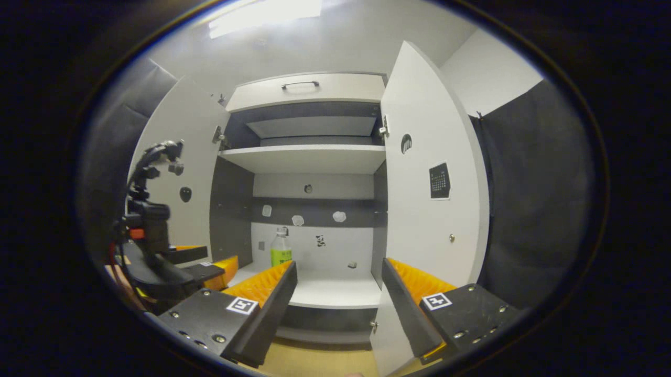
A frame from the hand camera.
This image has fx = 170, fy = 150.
1. From this vantage point, how far off is the bottle at (281,247) in millimeters?
473 millimeters
2. The point at (373,122): more than 1200 millimeters from the lens or not?
No
3. I'd like the distance from the camera to the point at (418,263). Measure in millimeters.
203 millimeters
4. how far the bottle at (281,247) from the point at (373,122)
Measure in millimeters.
580 millimeters
5. The point at (316,79) is how far from the camera in millimeters?
422 millimeters
6. How far does the point at (375,240) lie from the point of view of this shot in millimeters?
598 millimeters
